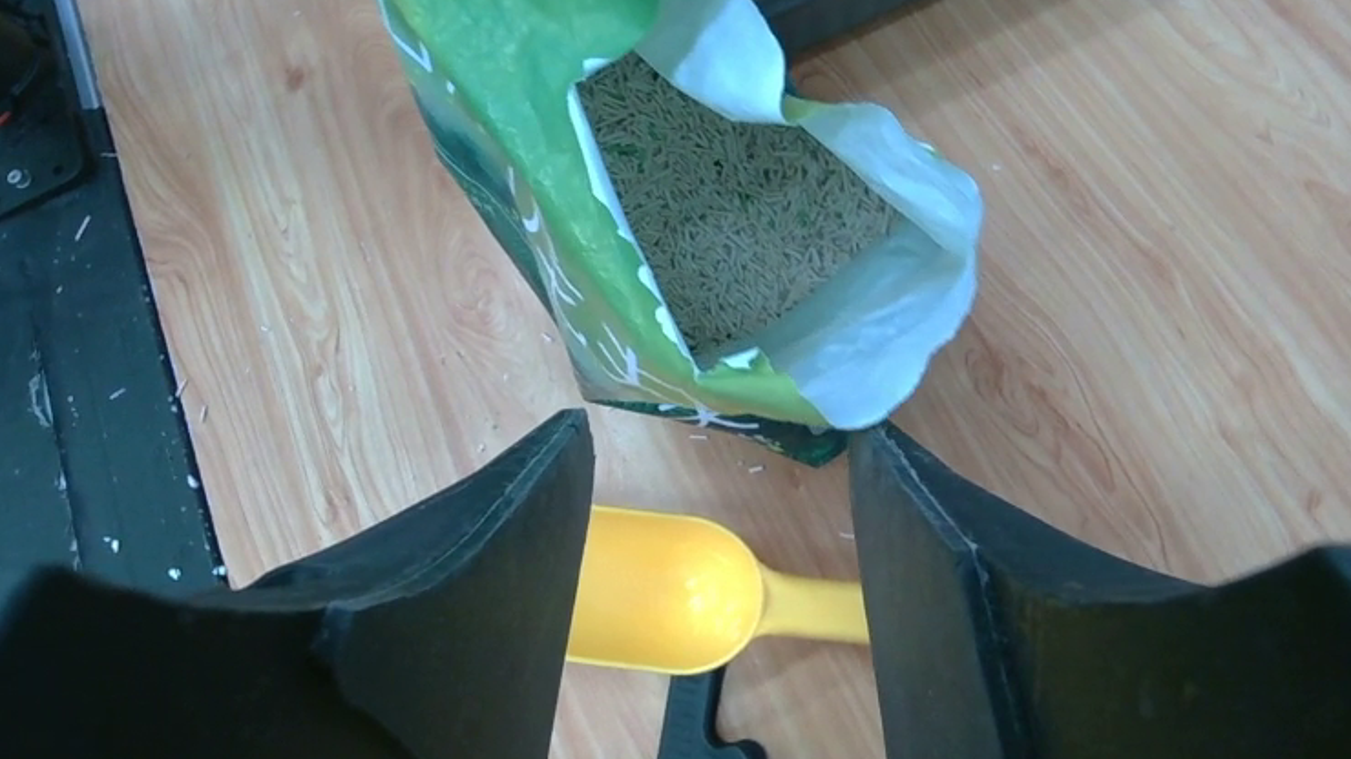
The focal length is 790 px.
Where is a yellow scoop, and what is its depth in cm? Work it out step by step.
Position in the image: (680, 595)
Edges: (714, 667), (732, 533)
Size in pixels = √((732 − 714)² + (667 − 533)²) = 135 px
True size ≈ 5.0 cm
Distance = focal length × true size ÷ size in pixels = 790 × 5.0 ÷ 135 = 29.3 cm
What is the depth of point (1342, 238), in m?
0.35
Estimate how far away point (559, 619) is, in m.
0.12
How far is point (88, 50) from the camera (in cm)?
49.2
